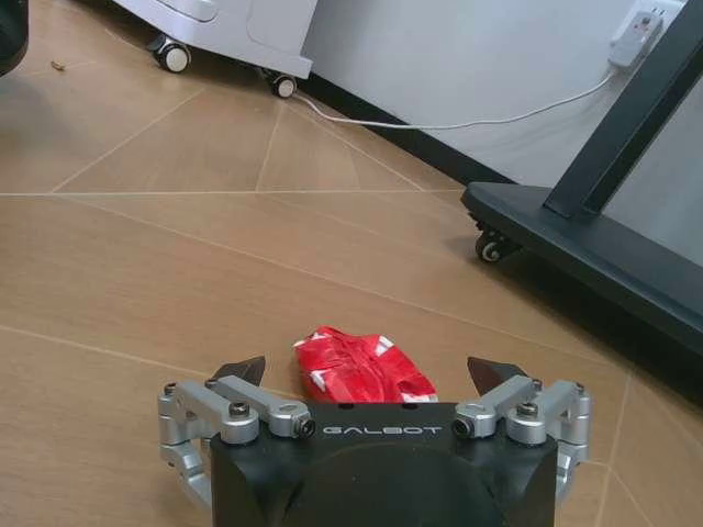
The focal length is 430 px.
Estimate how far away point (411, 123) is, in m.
1.036
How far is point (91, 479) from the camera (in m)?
0.163
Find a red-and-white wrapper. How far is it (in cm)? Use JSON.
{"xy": [360, 366], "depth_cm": 22.8}
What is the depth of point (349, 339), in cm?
24.9
